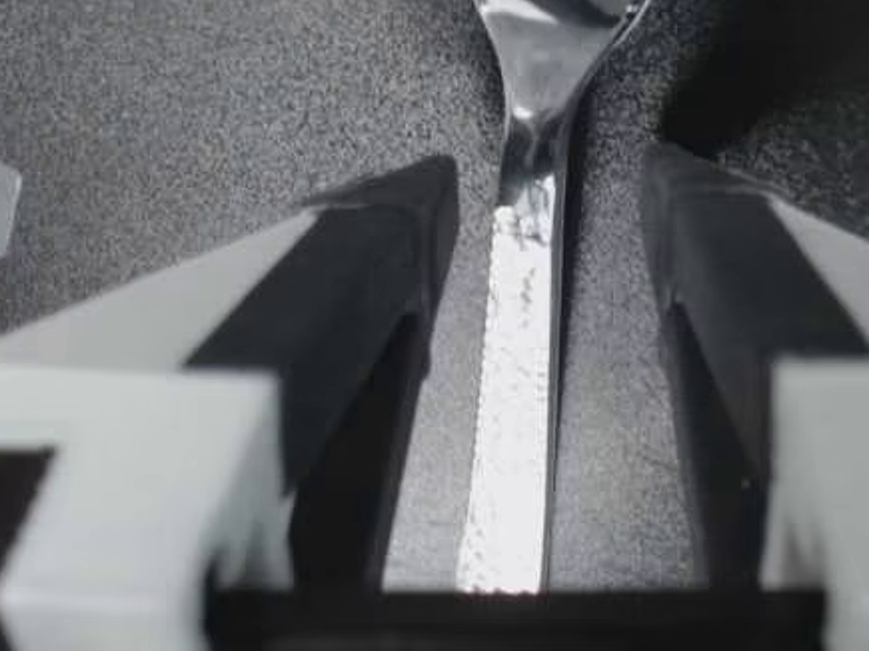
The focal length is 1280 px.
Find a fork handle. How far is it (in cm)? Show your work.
Position in the image: (514, 440)
Edges: (484, 348), (558, 353)
Apparent size = √((558 − 484)² + (353 − 348)²) = 74 px
Actual size ≈ 1.0 cm
Depth = focal length × actual size / apparent size = 1280 × 1.0 / 74 = 17.3 cm
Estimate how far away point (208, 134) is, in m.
0.175
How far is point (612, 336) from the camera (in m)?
0.174
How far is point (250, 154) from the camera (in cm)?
17.5
